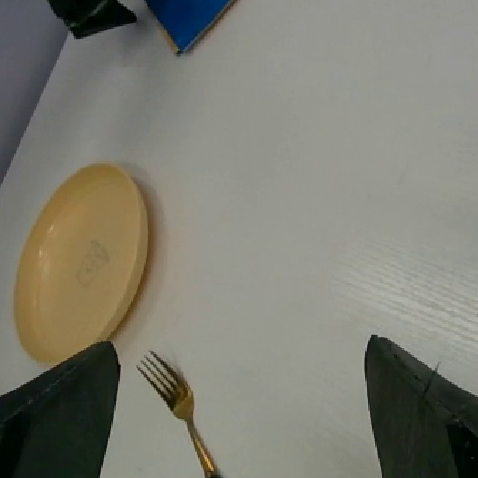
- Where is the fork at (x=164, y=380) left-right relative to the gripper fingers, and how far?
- left 2.7 inches
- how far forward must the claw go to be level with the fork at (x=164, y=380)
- 5.4 inches
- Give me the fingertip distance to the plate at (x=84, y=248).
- 17.4 inches
